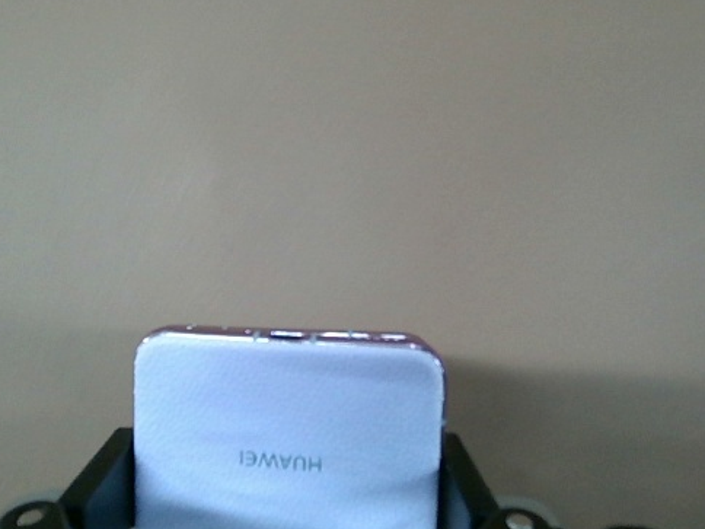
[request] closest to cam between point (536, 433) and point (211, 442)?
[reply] Of point (211, 442) and point (536, 433), the one nearer the lens is point (211, 442).
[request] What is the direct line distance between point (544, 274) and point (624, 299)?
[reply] The 3D distance between point (544, 274) and point (624, 299) comes to 30 millimetres.
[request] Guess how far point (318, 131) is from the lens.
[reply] The camera depth at point (318, 131) is 208 millimetres.
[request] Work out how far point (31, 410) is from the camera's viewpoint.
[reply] Point (31, 410) lies at roughly 204 millimetres from the camera.
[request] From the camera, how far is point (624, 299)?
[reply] From the lens, point (624, 299) is about 205 millimetres away.
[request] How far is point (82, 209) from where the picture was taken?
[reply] Looking through the camera, point (82, 209) is about 207 millimetres away.
